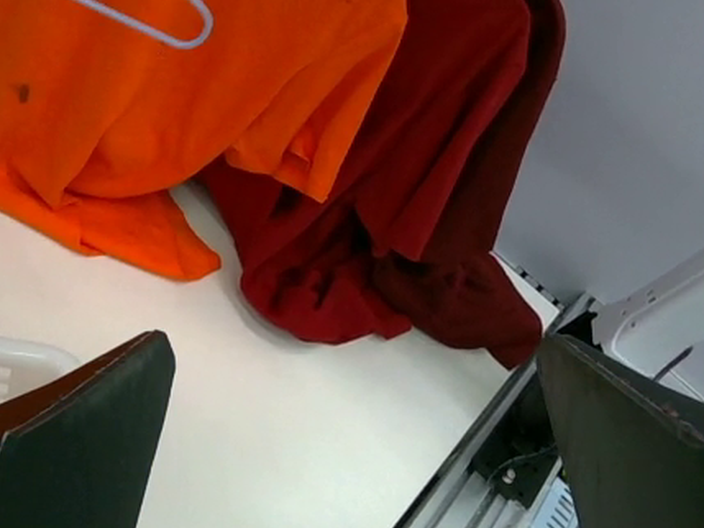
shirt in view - yes
